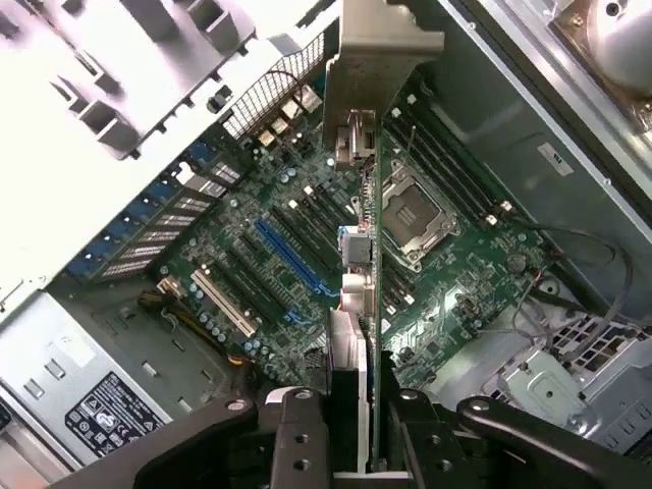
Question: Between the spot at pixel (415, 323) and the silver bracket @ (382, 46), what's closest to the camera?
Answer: the silver bracket @ (382, 46)

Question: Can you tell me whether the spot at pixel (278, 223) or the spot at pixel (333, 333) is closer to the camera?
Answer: the spot at pixel (333, 333)

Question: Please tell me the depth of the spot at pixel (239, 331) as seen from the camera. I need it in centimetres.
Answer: approximately 41.6 centimetres

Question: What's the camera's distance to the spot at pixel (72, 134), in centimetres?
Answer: approximately 42.8 centimetres

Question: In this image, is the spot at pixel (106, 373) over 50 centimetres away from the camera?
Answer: no

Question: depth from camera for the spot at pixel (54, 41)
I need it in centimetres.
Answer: approximately 41.8 centimetres

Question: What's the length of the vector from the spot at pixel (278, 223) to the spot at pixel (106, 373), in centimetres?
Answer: approximately 20.6 centimetres

